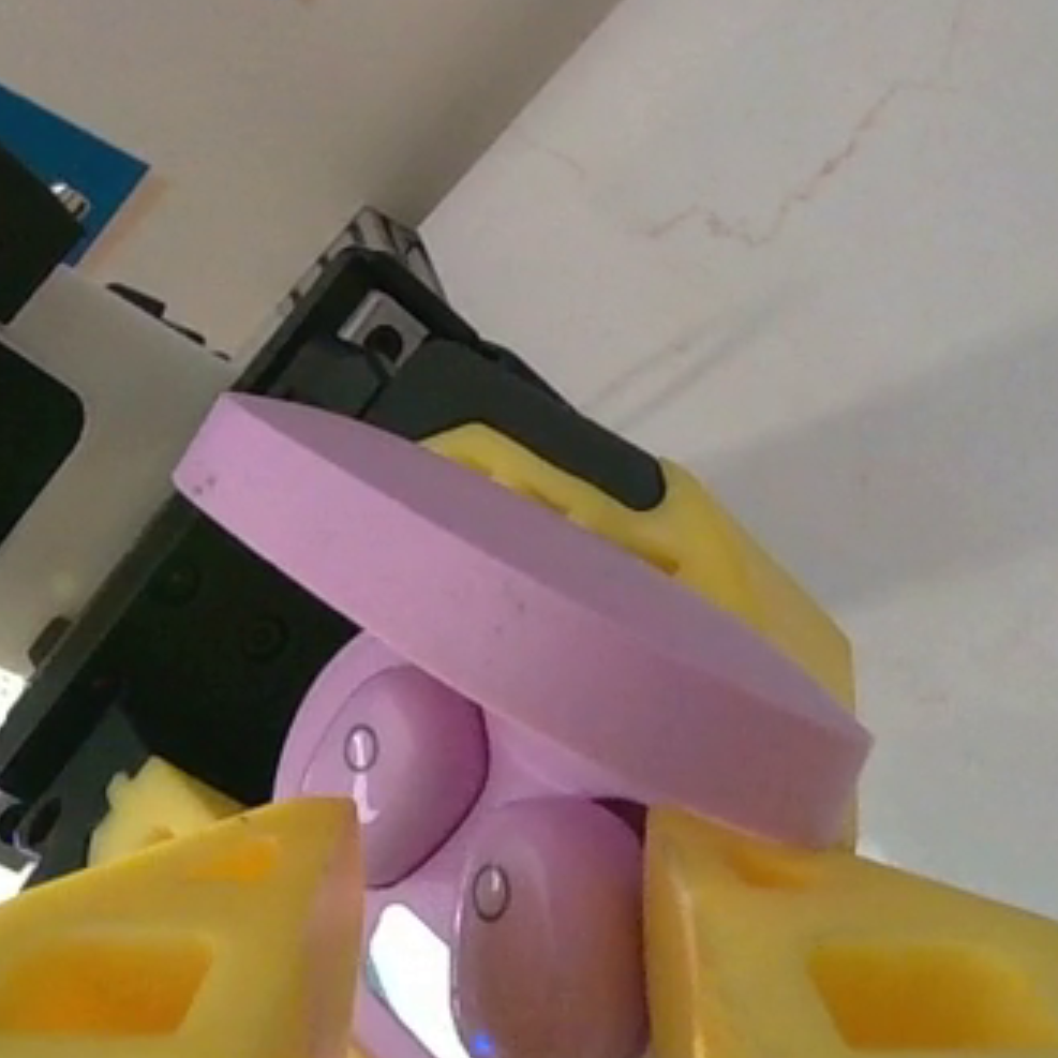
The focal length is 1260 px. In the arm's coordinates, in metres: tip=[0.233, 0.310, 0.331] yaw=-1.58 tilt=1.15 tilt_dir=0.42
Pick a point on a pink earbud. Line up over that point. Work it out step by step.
Pink earbud: pixel (548, 934)
Going straight down, the gripper lands at: (509, 858)
Error right in the image ≈ 0.004 m
Error up in the image ≈ -0.005 m
Image right, in the arm's axes = (cos(yaw), sin(yaw)) = (cos(-1.58), sin(-1.58)) = (-0.009, -1.000)
Image up, in the arm's axes = (-sin(yaw), cos(yaw)) = (1.000, -0.009)
Move = error right * image right + error up * image up = 0.004 * (-0.009, -1.000) + (-0.005) * (1.000, -0.009) = (-0.005, -0.004) m
New position = tip + move = (0.233, 0.310) + (-0.005, -0.004) = (0.228, 0.306) m
Length of the move = sqrt((-0.005)^2 + (-0.004)^2) = 0.006 m
Lined up to begin with (within 0.02 m)? 0.006 < 0.02, so yes
